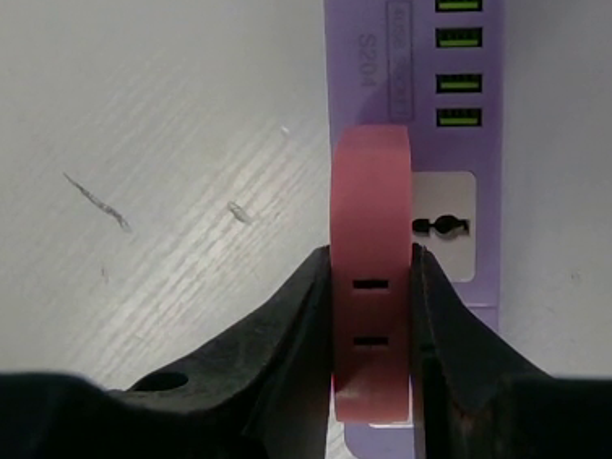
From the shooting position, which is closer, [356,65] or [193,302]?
[356,65]

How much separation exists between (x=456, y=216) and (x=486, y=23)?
0.179ft

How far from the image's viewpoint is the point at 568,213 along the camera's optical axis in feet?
0.668

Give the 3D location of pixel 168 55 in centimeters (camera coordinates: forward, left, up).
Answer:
(20.8, 4.4, 5.6)

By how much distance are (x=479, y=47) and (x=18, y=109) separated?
0.152 metres

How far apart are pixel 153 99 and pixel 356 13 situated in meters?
0.079

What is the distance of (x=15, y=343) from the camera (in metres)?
0.250

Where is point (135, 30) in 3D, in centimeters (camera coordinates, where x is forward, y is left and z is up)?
(20.7, 5.4, 6.4)

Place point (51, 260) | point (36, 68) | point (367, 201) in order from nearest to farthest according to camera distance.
point (367, 201)
point (36, 68)
point (51, 260)

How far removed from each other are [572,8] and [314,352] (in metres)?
0.151

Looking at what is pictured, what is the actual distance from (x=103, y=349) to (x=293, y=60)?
126mm

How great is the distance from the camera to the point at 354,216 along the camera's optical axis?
0.138 m

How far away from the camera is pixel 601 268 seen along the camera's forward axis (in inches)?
8.18

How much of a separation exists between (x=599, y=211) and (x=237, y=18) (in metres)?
0.133

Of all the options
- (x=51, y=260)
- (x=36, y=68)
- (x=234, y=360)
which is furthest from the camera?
(x=51, y=260)

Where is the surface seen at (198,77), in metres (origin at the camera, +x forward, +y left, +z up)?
(0.209, 0.034, 0.049)

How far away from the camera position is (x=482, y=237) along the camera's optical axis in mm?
183

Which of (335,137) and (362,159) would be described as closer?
(362,159)

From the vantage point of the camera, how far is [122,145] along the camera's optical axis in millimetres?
220

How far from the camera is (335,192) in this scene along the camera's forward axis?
14.0cm

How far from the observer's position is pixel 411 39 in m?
0.167

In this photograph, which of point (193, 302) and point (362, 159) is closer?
point (362, 159)

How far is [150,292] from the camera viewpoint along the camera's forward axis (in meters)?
0.236
